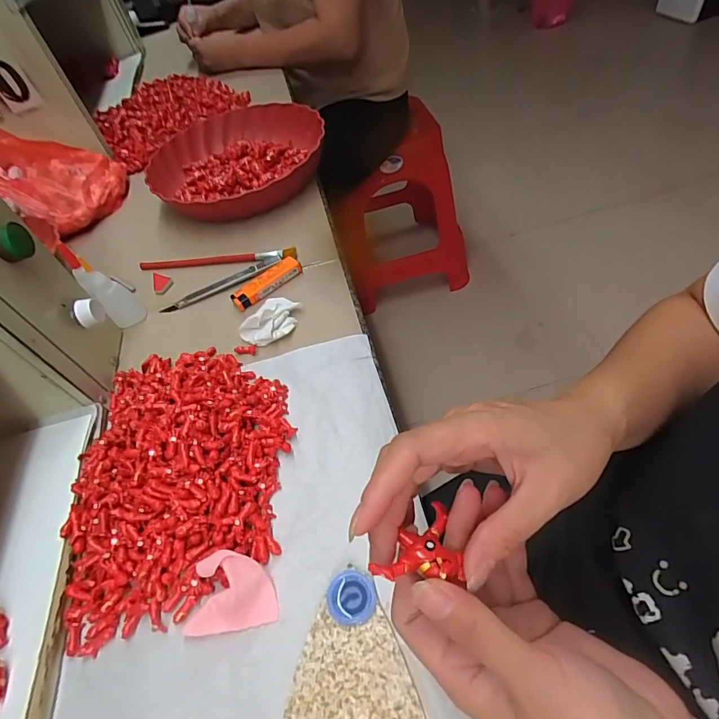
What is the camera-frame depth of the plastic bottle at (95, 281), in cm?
45.1
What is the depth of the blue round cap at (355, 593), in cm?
27.5
